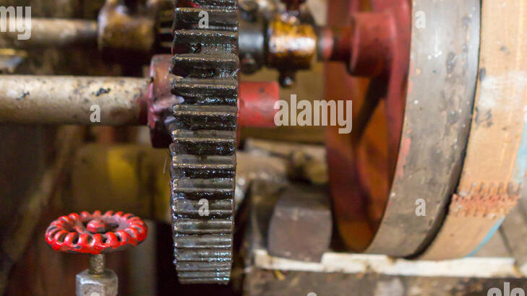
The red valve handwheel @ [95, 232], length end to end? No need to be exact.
8cm
